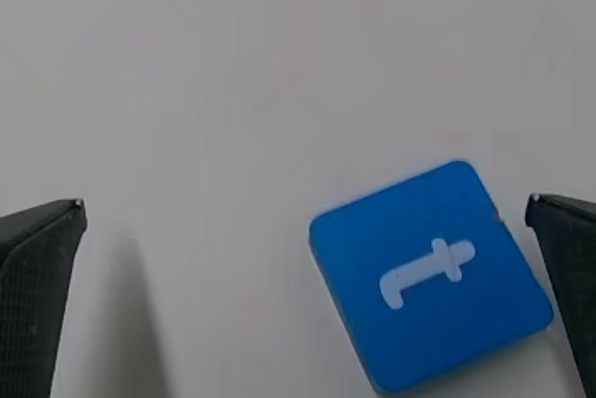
What does the blue block measure across?
1) 1.9 cm
2) 3.1 cm
3) 5.1 cm
2)
